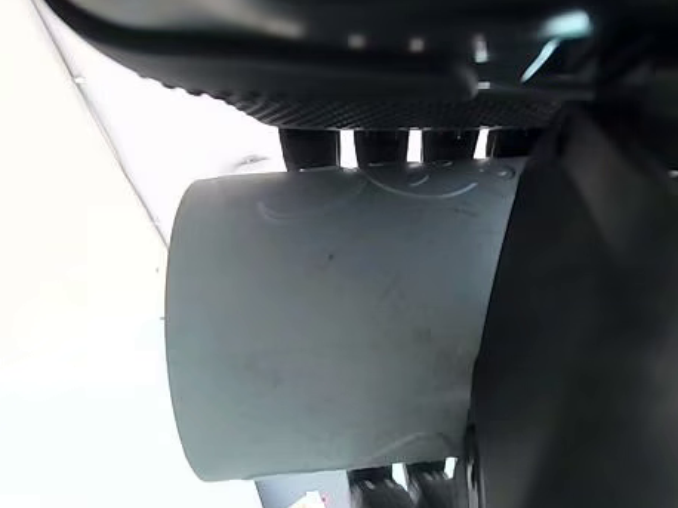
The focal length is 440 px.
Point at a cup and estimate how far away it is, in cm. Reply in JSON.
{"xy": [327, 336], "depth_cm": 7.8}
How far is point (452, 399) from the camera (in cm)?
7.9
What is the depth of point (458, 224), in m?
0.084
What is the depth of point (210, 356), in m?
0.080
